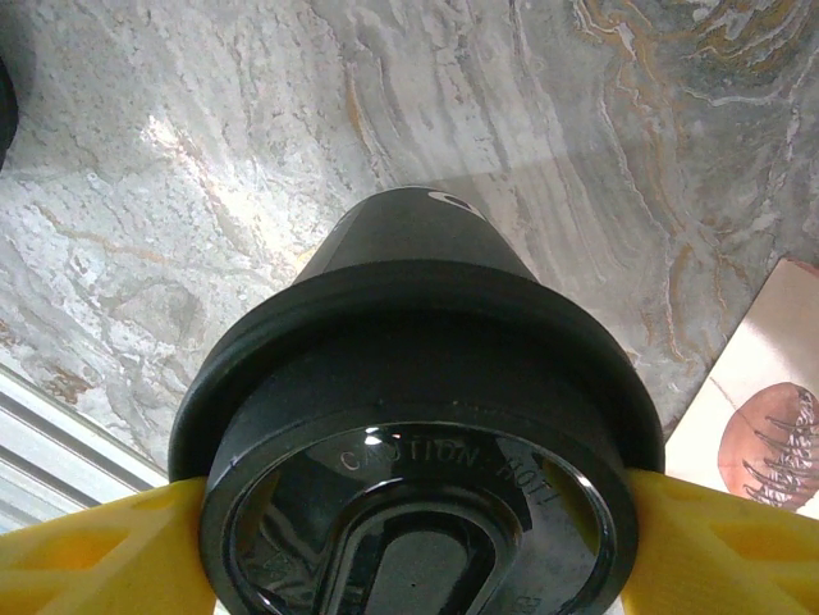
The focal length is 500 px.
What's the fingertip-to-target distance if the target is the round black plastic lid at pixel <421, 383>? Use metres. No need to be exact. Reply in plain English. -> Distance from the claw tips to the round black plastic lid at pixel <421, 383> is estimated at 0.04 metres.
